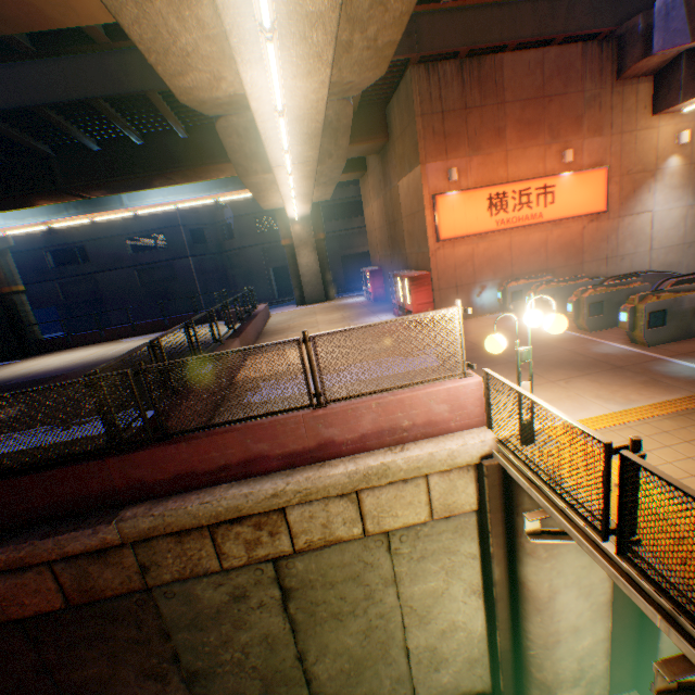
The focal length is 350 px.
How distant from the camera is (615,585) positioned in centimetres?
636

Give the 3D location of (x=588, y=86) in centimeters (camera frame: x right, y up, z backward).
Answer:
(856, 929, -1237)

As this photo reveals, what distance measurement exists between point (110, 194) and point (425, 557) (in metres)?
19.1

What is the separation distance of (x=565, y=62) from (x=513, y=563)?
1566 cm

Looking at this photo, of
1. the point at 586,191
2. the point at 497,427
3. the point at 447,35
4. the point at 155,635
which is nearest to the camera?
the point at 497,427

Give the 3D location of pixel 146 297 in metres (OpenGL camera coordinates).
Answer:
(-20.45, 5.13, -35.28)

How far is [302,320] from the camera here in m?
20.0

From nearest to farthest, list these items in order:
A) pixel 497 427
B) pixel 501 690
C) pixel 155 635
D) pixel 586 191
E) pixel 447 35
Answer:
pixel 497 427 → pixel 155 635 → pixel 501 690 → pixel 447 35 → pixel 586 191

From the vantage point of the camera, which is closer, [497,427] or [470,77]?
[497,427]

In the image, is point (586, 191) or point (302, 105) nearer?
point (302, 105)

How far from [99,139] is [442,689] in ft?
67.3

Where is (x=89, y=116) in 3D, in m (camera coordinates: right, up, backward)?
(-9.05, 8.10, -12.20)

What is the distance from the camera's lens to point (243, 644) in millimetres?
6234

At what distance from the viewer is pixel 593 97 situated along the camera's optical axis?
1248 cm

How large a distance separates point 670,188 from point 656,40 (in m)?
5.28

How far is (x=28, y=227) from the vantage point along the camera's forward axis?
1964cm

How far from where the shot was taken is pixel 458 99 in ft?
39.2

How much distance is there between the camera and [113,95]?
10797 millimetres

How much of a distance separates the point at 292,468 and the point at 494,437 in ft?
10.9

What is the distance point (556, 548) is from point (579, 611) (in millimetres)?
1500

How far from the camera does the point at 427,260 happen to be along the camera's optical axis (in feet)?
44.0

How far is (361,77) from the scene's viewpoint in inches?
295
